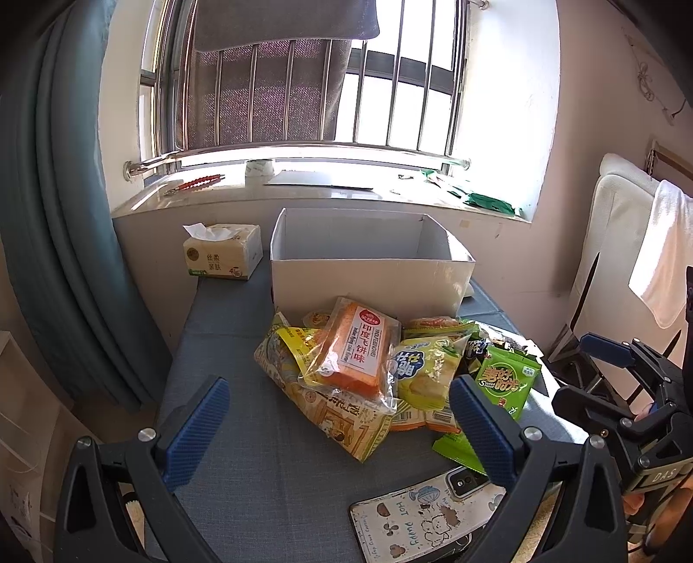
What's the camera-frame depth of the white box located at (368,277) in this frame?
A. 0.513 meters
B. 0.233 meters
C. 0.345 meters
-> C. 0.345 meters
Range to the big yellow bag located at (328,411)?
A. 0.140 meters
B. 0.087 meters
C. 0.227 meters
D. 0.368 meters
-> C. 0.227 meters
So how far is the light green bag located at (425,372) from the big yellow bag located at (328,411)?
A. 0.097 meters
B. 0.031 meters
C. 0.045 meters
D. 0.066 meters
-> A. 0.097 meters
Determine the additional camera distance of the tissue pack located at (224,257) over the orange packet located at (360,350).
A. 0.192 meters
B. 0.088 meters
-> A. 0.192 meters
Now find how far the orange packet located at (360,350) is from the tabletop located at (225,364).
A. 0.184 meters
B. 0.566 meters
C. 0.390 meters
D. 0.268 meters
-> A. 0.184 meters
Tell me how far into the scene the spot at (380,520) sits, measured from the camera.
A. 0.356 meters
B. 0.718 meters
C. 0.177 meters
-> C. 0.177 meters
